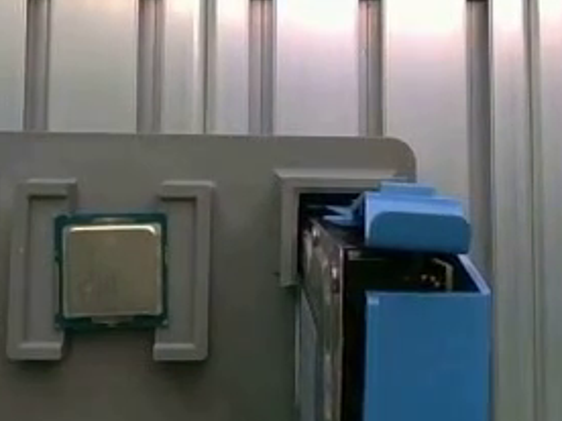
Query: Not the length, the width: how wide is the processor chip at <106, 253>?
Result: Approx. 3.4 cm
